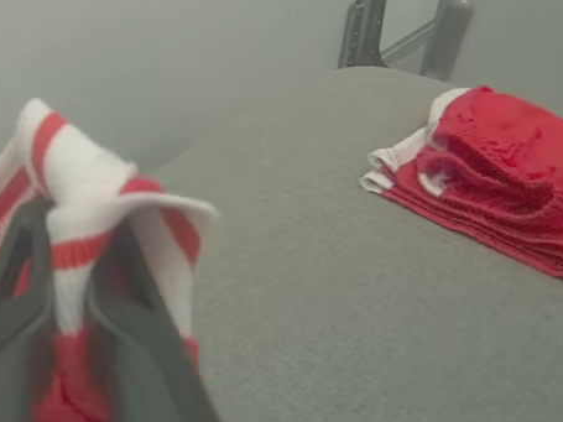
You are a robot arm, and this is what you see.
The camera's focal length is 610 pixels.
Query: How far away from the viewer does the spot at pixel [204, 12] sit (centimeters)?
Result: approximately 81.1 cm
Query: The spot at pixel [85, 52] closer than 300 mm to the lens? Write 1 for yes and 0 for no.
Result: 0
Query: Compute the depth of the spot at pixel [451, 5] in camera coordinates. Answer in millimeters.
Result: approximately 1100 mm
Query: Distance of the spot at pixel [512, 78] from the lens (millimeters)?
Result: approximately 1111 mm
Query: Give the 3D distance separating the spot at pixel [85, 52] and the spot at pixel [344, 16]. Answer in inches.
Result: approximately 22.2 in
